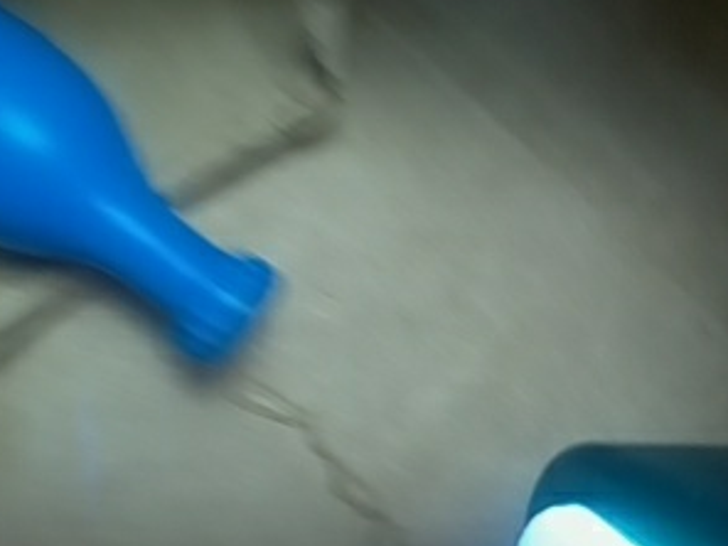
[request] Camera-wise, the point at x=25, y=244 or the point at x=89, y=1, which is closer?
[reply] the point at x=25, y=244
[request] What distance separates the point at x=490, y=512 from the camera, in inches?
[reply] 5.4 in
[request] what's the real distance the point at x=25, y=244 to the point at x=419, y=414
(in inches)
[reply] 2.7 in
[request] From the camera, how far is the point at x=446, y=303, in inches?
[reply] 5.6 in
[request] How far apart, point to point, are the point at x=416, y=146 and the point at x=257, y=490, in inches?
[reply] 2.6 in
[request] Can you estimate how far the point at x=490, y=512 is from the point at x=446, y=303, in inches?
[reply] 1.3 in
